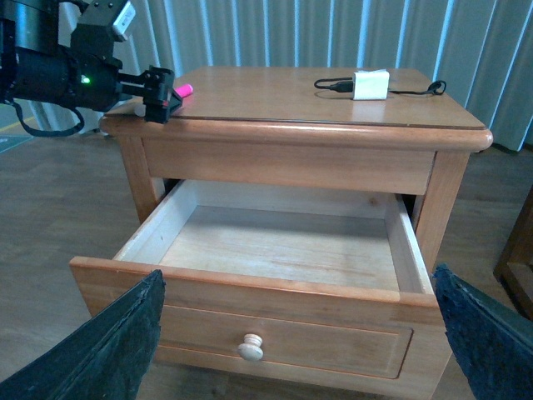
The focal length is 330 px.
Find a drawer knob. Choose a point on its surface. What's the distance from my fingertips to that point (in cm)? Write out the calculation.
Where the fingertips would meet: at (293, 278), depth: about 10.0 cm
Drawer knob: at (251, 352), depth: about 31.4 cm
Ahead = object depth - fingertip depth = 31.4 - 10.0 = 21.4 cm
Right of the fingertips: about -2.3 cm
Down from the fingertips: about 11.8 cm
Distance = sqrt(ahead^2 + right^2 + down^2) = sqrt(21.4^2 + (-2.3)^2 + 11.8^2) = 24.5 cm
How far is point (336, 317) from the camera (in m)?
0.298
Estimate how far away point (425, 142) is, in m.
0.373
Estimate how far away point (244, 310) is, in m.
0.314
